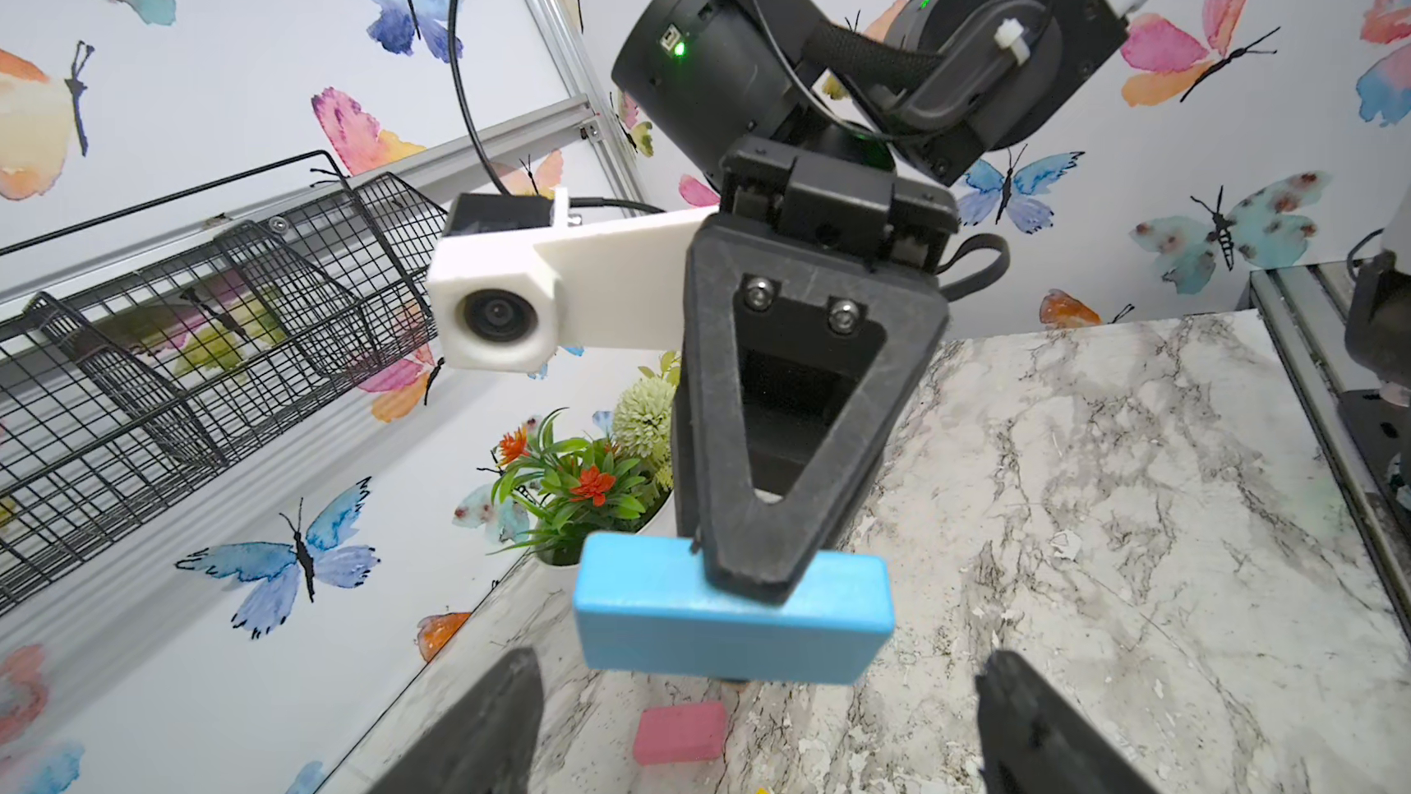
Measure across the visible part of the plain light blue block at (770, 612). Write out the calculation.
True size ≈ 5.5 cm
Edge pixels: (574, 598), (894, 621)
Size in the image = √((894 - 574)² + (621 - 598)²) = 321 px
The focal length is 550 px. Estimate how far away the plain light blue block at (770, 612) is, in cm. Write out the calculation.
Distance from the camera = focal length · true size / size in the image = 550 · 5.5 / 321 = 9.4 cm
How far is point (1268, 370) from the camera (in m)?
0.477
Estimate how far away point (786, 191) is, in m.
0.132
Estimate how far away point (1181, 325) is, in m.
0.569
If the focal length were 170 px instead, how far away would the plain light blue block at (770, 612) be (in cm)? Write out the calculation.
Distance from the camera = focal length · true size / size in the image = 170 · 5.5 / 321 = 2.9 cm
